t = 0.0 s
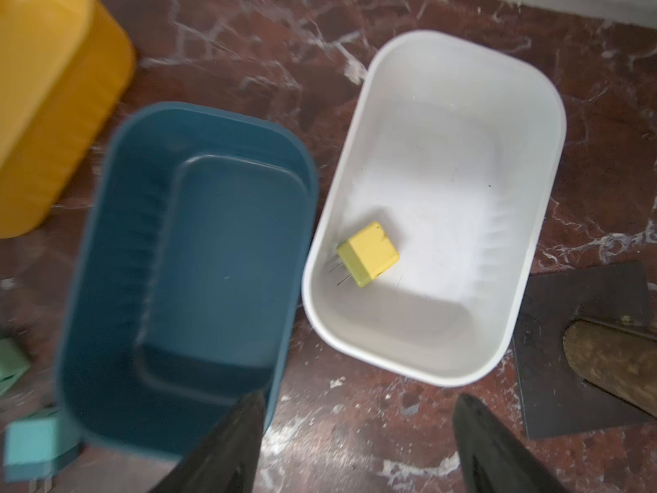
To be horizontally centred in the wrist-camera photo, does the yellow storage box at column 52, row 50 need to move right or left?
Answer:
right
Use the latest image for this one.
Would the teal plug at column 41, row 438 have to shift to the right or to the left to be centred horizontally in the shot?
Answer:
right
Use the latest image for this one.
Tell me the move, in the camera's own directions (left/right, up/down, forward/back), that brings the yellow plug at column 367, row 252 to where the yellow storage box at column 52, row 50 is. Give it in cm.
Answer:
left 31.5, up 18.9 and forward 3.1
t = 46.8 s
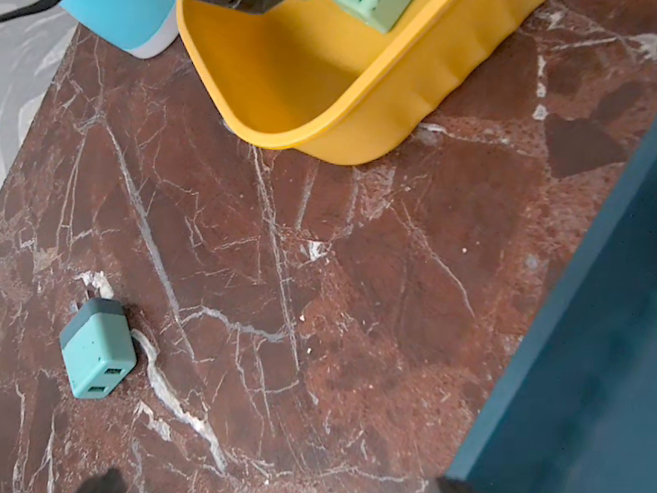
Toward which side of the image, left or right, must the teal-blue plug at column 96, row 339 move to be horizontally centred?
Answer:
right
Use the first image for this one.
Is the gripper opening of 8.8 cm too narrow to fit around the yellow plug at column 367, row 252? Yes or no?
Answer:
No.
